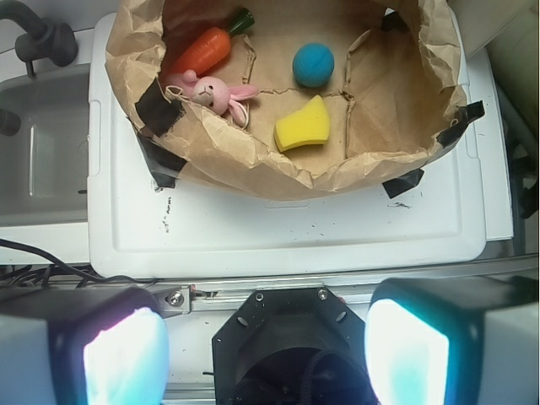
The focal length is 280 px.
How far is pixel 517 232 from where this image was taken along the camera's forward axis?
0.280 meters

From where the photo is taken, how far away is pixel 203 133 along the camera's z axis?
0.544 ft

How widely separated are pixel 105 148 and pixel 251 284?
0.681ft

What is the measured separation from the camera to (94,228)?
0.927 feet

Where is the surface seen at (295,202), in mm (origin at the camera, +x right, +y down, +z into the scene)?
(39, -4, 280)

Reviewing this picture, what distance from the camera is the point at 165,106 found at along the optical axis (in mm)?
163

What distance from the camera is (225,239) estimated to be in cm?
27.9

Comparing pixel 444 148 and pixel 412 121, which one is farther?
pixel 412 121

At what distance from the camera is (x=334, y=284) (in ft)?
0.882

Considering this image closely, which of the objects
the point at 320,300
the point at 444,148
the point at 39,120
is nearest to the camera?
the point at 444,148

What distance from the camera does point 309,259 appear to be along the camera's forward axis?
276 mm

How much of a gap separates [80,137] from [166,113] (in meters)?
0.226

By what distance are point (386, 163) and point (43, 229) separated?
0.340m

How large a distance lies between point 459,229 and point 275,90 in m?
0.240

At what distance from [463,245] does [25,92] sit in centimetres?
53.3

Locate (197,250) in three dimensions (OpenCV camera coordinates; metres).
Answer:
(-0.059, 0.044, 0.279)

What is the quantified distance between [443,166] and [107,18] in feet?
1.331

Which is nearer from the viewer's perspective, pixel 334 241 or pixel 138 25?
pixel 138 25

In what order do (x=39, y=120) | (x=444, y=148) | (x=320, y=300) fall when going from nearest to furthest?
(x=444, y=148)
(x=320, y=300)
(x=39, y=120)

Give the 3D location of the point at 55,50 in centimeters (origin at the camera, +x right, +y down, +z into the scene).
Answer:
(-22.3, -17.4, 28.4)

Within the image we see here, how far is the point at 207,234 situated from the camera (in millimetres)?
280

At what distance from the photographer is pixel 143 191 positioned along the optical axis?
0.286 metres

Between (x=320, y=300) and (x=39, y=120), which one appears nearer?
(x=320, y=300)
